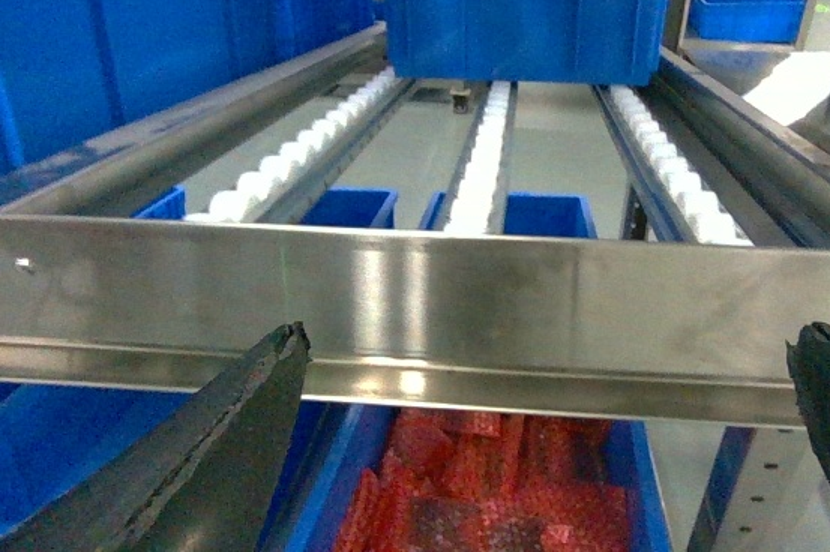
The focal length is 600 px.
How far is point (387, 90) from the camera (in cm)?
73.0
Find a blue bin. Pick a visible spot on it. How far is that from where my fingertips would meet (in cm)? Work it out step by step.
Where the fingertips would meet: pixel (545, 339), depth ≈ 10.1 cm
Blue bin: pixel (485, 3), depth ≈ 69.9 cm
Ahead = object depth − fingertip depth = 69.9 − 10.1 = 59.8 cm
Right of the fingertips ≈ -1.6 cm
Down from the fingertips ≈ -25.5 cm
Straight-line distance = √(ahead² + right² + down²) = √(59.8² + (-1.6)² + (-25.5)²) = 65.0 cm
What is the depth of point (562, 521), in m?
0.67
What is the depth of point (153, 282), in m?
0.28
